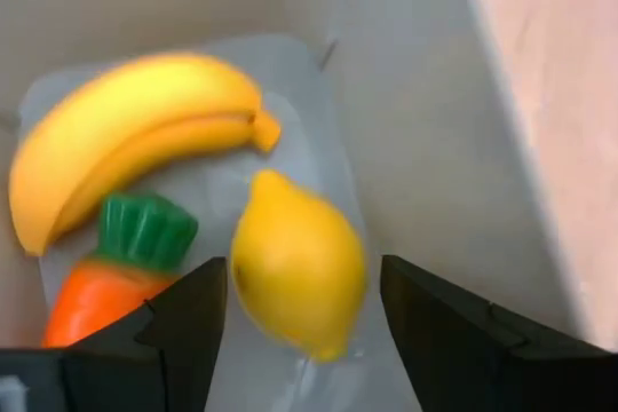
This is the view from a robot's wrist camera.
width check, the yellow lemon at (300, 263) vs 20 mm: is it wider yes
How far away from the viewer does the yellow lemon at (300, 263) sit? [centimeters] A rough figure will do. about 10 cm
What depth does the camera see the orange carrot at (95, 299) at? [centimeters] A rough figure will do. about 10 cm
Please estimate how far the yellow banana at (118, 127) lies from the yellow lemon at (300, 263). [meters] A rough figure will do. about 0.07 m
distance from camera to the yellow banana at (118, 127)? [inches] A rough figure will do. about 4 in
